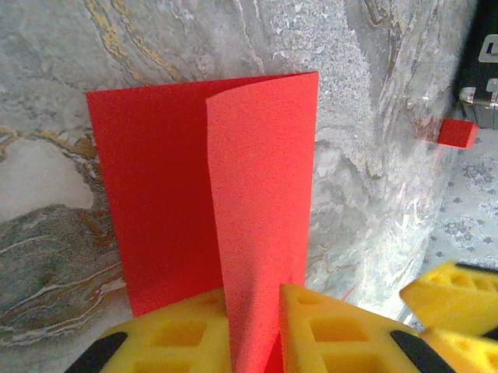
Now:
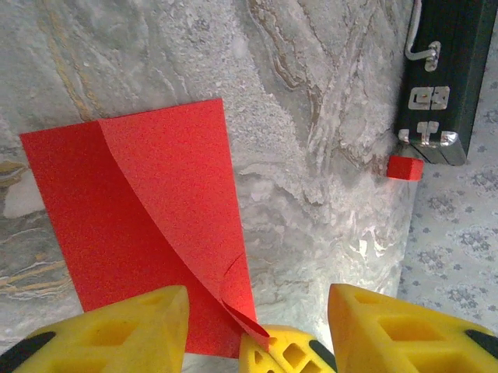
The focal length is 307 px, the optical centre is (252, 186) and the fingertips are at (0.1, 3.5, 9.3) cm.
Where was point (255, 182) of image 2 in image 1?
[323, 152]
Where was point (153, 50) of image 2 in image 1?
out of view
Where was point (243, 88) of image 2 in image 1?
[325, 19]
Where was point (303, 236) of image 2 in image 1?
[359, 215]
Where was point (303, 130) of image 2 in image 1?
[377, 84]
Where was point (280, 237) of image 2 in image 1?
[338, 218]
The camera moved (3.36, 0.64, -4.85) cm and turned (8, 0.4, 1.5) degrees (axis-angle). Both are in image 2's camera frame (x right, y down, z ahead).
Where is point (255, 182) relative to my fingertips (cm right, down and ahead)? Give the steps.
In image 1: (323, 152)
Lens distortion: small
Corrected for the turn = (323, 152) rotated by (-8, -0.4, -1.5) degrees = (320, 193)
Disparity in x = 320 - 255 = 65 px
Pixels from centre = 320 - 252 = 68 px
Depth = (focal length * move right - pixels from centre * move ahead) / disparity = (307 * 3.36 - 68 * (-4.85)) / 65 = (1031.52 - (-329.8)) / 65 = 1361.32 / 65 = 20.9 cm
Right of the camera = (x - centre x) * depth / focal length = (255 - 252) * 20.9 / 307 = 0.2 cm
Down from the camera = (y - centre y) * depth / focal length = (182 - 186) * 20.9 / 307 = -0.3 cm
From the fingertips = (right, down, depth) - fingertips = (0.2, -0.3, 20.9) - (0.1, 3.5, 9.3) = (0.1, -3.8, 11.6) cm
Between the fingers? no
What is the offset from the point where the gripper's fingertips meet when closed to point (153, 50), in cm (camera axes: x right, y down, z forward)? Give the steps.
In image 1: out of view, so can't triangulate
Estimated depth ~ 13.7 cm
Right of the camera ~ -4.5 cm
Down from the camera ~ -6.2 cm
From the fingertips = (right, down, depth) - fingertips = (-4.5, -6.2, 13.7) - (0.1, 3.5, 9.3) = (-4.6, -9.7, 4.4) cm
Between the fingers? no
